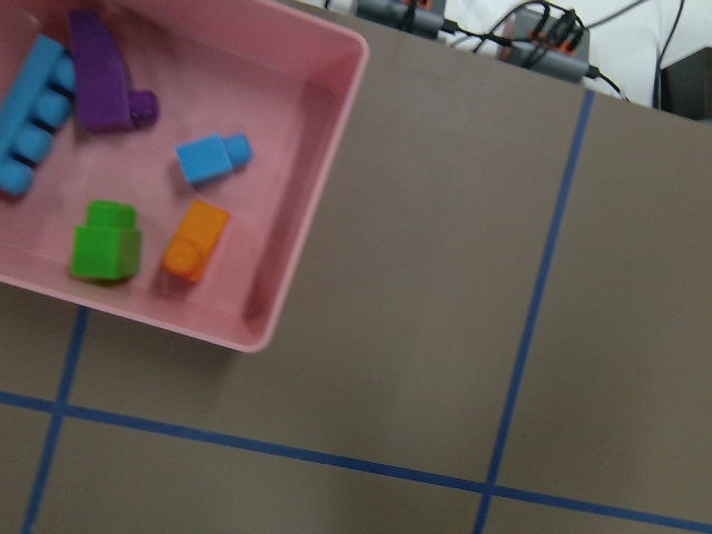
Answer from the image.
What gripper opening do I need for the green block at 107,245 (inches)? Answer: 2.0 inches
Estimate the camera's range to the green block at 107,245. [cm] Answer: 38.9 centimetres
